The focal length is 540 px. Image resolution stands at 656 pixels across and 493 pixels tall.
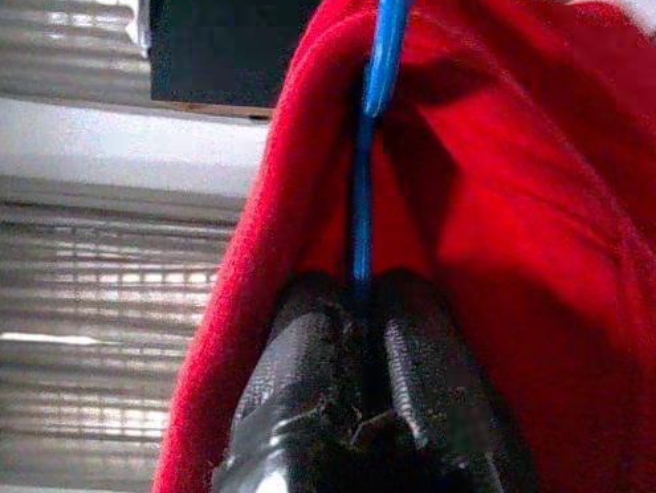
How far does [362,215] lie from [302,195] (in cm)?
1.2

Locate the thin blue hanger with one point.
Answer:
(390, 21)

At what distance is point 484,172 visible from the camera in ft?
0.343

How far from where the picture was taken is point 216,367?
78 mm

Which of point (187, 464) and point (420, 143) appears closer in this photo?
point (187, 464)

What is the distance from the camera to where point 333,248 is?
0.098 m

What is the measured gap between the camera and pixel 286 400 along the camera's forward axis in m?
0.061

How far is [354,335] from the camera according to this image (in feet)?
0.235

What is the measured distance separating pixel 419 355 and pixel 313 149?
40 mm

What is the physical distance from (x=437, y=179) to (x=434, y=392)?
58mm

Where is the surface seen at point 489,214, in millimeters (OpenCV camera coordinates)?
(32, -6, 105)

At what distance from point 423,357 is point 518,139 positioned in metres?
0.051

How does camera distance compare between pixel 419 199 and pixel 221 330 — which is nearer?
pixel 221 330

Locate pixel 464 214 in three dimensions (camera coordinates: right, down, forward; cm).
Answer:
(2.7, -0.7, 10.8)

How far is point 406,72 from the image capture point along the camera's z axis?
0.334 ft

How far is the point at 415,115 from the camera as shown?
0.108 m

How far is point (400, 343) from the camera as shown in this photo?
7.0 cm

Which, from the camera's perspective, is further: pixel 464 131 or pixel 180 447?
pixel 464 131
